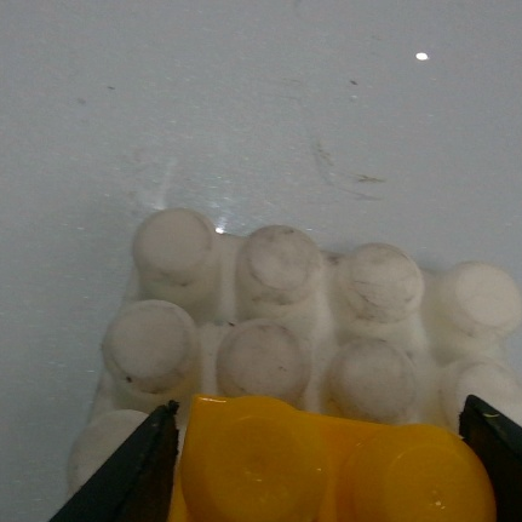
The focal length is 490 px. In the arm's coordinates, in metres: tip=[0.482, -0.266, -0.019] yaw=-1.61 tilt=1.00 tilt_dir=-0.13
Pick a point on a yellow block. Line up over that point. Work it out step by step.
Yellow block: pixel (328, 485)
Where the gripper would land: (259, 445)
Gap right in the image: about 0.003 m
Gap up in the image: about -0.018 m
Image right, in the arm's axes = (cos(yaw), sin(yaw)) = (cos(-1.61), sin(-1.61)) = (-0.039, -0.999)
Image up, in the arm's axes = (-sin(yaw), cos(yaw)) = (0.999, -0.039)
Move = gap right * image right + gap up * image up = 0.003 * (-0.039, -0.999) + (-0.018) * (0.999, -0.039) = (-0.018, -0.002) m
Target = tip + move = (0.482, -0.266) + (-0.018, -0.002) = (0.464, -0.268) m
Distance to move = sqrt((-0.018)^2 + (-0.002)^2) = 0.018 m
Already lined up (within 0.02 m)? 0.018 < 0.02, so yes
